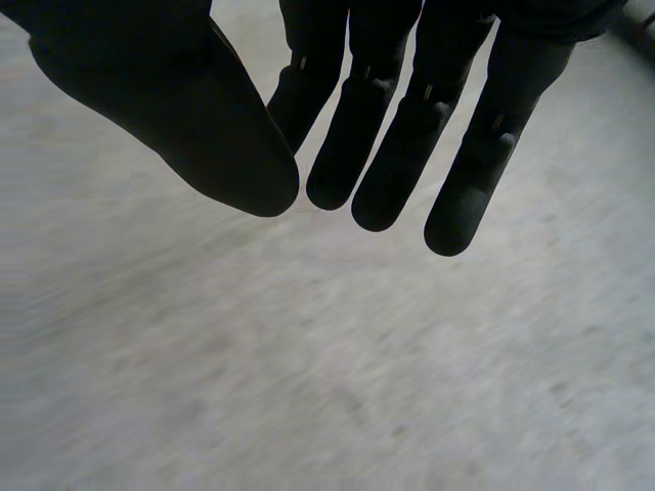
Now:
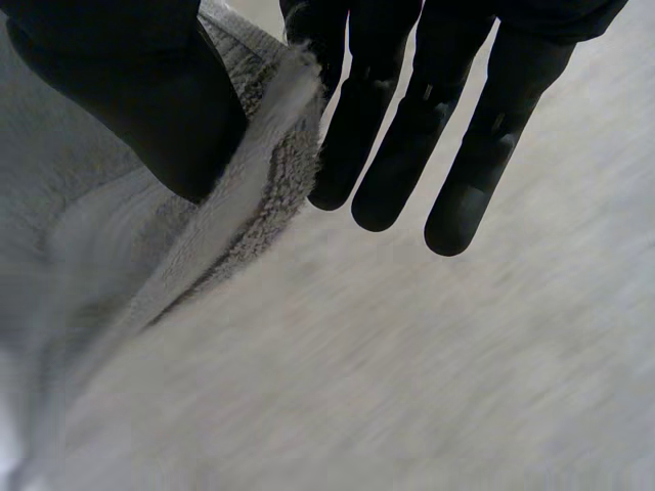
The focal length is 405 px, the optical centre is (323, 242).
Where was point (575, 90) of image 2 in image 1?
[493, 222]
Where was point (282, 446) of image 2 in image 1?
out of view
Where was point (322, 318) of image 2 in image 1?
[216, 463]
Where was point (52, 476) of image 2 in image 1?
out of view
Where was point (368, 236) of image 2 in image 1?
[278, 366]
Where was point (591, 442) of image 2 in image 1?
out of view
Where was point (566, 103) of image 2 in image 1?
[484, 234]
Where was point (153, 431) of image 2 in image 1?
out of view
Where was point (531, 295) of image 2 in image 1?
[444, 437]
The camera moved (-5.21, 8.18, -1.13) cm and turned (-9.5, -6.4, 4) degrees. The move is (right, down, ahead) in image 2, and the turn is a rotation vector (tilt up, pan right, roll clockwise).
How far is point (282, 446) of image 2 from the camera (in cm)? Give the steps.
Same point in image 1: out of view, so can't triangulate
Estimated depth ≈ 46.6 cm
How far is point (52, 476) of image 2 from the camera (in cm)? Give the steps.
Same point in image 1: out of view, so can't triangulate
Estimated depth ≈ 43.5 cm
